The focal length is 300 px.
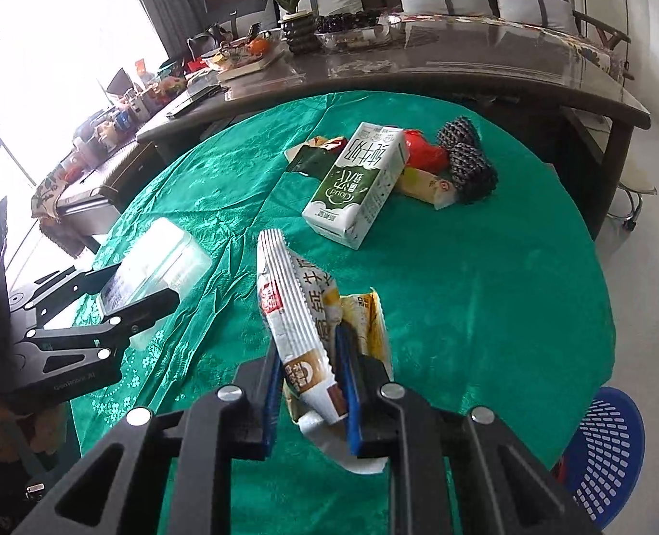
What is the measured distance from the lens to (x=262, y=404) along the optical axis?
0.257ft

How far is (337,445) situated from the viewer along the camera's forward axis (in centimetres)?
9.8

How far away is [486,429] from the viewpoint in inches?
2.61

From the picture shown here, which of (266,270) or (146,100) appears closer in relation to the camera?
(266,270)

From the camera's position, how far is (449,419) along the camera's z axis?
0.253 ft

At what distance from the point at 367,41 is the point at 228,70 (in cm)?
39.6

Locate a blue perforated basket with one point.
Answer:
(607,458)

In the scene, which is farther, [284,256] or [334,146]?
[334,146]

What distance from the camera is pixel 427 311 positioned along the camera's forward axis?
214 millimetres

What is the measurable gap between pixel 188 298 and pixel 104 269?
0.100 m

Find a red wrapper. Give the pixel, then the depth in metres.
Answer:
[424,150], 0.284 metres

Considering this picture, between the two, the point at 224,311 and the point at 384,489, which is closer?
the point at 384,489

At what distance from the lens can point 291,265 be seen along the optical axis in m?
0.122

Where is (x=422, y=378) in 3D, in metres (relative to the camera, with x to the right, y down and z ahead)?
(0.064, 0.075, 0.185)

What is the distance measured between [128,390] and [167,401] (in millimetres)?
57

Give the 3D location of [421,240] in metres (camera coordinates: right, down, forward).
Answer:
(0.082, -0.024, 0.253)

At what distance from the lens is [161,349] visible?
239 mm

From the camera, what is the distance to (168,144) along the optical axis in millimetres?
695

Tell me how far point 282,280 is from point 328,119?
39.3cm
